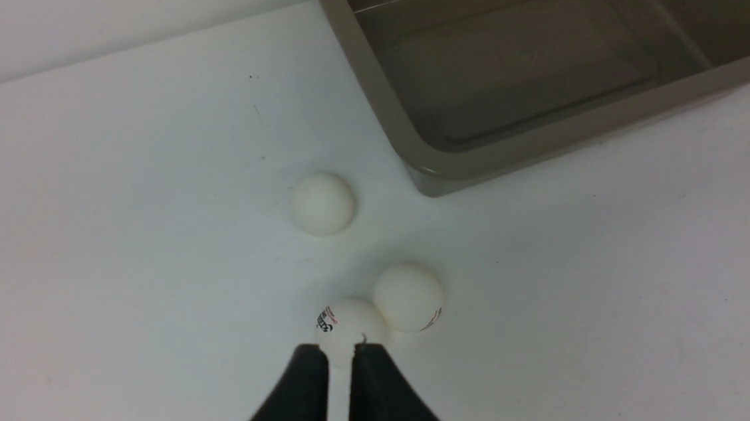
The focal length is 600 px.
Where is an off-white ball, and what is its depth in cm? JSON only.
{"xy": [322, 202], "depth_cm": 36.0}
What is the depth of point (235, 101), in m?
0.431
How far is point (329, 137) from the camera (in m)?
0.420
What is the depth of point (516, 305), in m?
0.370
